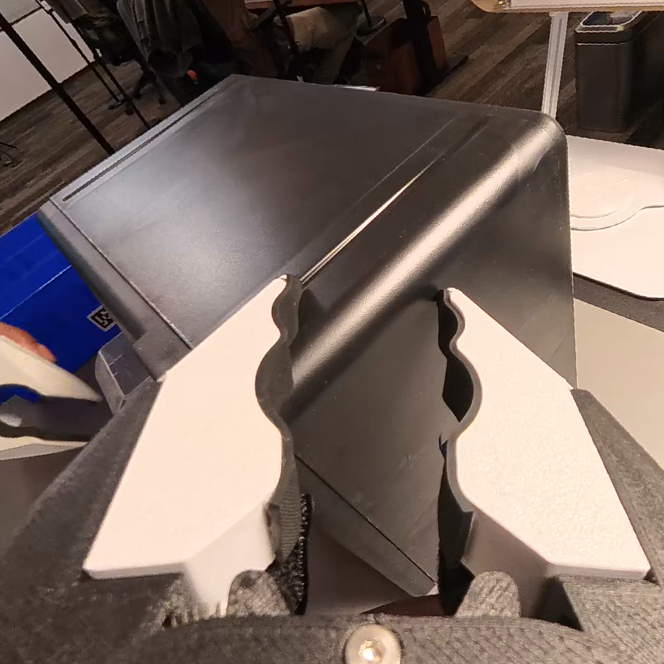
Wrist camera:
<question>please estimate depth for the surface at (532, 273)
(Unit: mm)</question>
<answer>Approximately 184 mm.</answer>
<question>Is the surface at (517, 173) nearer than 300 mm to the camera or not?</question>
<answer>Yes.</answer>
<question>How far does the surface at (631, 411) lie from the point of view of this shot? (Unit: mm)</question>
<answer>Approximately 289 mm.</answer>
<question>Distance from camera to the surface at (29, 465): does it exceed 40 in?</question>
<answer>No.</answer>
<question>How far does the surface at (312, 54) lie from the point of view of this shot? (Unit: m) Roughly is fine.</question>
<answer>Approximately 2.32 m.</answer>
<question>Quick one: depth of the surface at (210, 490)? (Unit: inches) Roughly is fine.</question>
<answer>Approximately 3 in.</answer>
